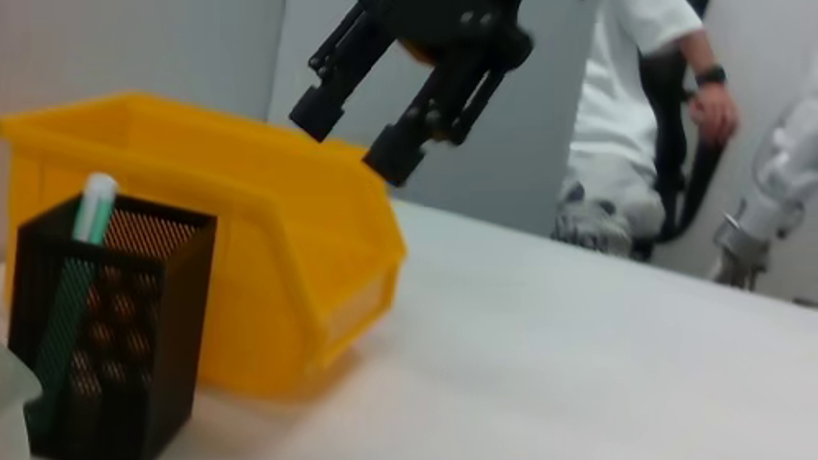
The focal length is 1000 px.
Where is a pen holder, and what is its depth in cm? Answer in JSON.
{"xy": [122, 299], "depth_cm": 43.5}
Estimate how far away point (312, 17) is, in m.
1.045
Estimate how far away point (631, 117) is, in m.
2.235
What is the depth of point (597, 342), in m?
0.679
